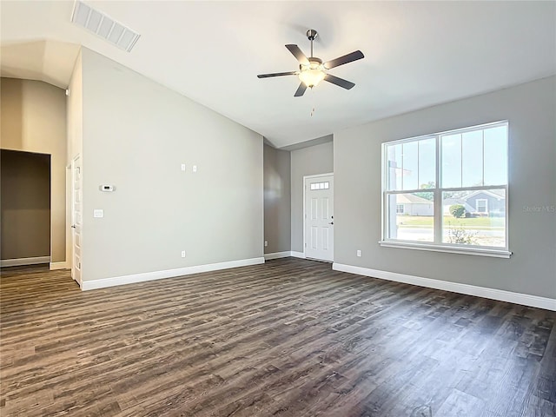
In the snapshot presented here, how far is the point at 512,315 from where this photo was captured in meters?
3.45

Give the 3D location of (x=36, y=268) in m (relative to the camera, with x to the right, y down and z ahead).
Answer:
(-5.33, 1.34, 6.41)

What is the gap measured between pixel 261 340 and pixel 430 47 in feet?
12.3

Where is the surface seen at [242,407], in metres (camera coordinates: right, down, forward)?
(-0.22, 1.27, 1.85)

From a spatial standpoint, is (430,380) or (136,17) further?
(136,17)

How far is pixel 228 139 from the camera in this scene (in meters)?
6.41

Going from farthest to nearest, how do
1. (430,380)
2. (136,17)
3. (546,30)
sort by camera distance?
1. (136,17)
2. (546,30)
3. (430,380)

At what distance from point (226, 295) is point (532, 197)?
434 cm

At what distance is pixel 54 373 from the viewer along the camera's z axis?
2.23m

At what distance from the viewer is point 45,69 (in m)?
5.39

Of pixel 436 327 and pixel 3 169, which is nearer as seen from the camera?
pixel 436 327

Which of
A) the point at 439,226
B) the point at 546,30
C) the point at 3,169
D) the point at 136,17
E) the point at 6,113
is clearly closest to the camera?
the point at 546,30

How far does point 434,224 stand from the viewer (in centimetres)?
474

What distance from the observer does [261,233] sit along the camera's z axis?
23.0 ft

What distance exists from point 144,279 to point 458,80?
5.78 meters

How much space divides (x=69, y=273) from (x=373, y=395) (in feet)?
20.7

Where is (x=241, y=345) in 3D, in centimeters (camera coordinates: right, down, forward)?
(-34, 128, 271)

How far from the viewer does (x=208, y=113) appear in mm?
6066

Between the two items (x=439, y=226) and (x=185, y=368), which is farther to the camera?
(x=439, y=226)

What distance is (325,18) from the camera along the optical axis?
316 cm

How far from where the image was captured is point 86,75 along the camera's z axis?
15.2ft

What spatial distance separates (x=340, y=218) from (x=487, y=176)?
2664 mm

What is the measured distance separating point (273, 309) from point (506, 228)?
3.38 metres
